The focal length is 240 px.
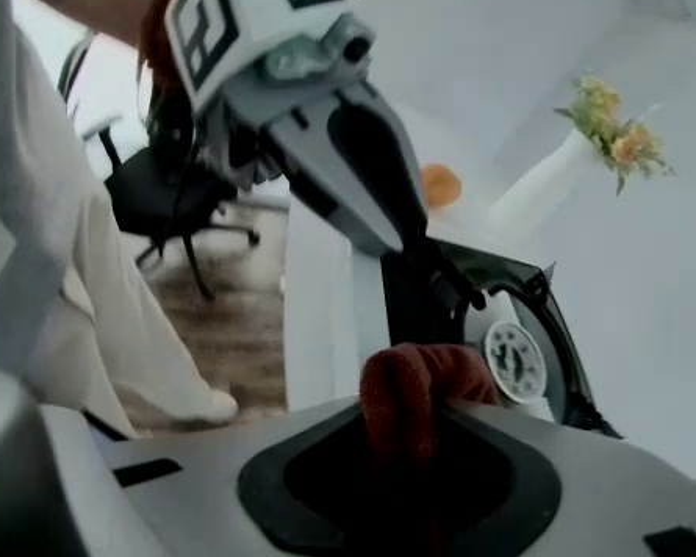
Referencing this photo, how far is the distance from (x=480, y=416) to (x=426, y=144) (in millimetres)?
590

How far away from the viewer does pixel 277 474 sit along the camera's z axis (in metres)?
0.051

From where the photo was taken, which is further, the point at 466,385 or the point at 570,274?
the point at 570,274

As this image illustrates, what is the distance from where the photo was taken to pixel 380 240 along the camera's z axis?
5.32 inches

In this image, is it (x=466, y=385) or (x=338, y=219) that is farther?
(x=338, y=219)

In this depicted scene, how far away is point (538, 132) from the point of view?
85.2cm

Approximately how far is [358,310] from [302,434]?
77mm

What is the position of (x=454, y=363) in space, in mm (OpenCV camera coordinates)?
(51, 43, 103)

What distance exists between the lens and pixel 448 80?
0.849m

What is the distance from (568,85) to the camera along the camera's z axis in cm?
64.7

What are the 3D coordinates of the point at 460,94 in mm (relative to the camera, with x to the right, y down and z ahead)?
(509, -924, 896)

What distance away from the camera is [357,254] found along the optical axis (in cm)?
15.7

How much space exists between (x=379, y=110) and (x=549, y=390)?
26.5cm

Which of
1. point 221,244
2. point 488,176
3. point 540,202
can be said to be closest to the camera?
point 540,202

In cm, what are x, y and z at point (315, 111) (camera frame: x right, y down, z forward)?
(-2.1, -8.8, 11.3)

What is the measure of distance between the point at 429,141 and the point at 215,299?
105.5 centimetres

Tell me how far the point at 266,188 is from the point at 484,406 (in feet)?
4.852

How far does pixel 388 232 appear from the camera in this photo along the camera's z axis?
0.445 feet

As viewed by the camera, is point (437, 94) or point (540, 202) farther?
point (437, 94)

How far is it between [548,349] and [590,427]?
0.086 metres

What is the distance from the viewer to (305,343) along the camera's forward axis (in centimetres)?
19.4

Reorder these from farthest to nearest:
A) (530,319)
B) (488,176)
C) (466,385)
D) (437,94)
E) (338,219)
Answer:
(437,94)
(488,176)
(530,319)
(338,219)
(466,385)

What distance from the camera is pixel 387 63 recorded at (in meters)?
0.828
